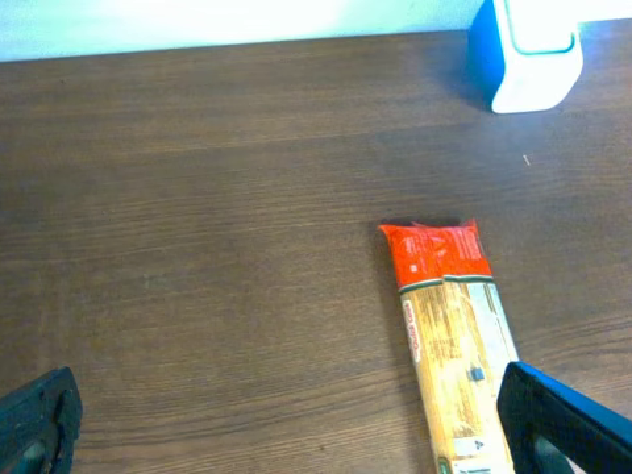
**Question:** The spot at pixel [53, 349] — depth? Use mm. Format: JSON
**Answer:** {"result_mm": 336}

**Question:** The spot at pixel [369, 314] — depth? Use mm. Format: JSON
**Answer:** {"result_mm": 382}

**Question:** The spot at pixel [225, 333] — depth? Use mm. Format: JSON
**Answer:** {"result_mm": 359}

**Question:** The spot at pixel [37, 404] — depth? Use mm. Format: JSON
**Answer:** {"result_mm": 78}

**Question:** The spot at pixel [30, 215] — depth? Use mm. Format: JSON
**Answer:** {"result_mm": 383}

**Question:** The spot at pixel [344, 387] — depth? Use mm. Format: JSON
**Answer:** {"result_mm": 352}

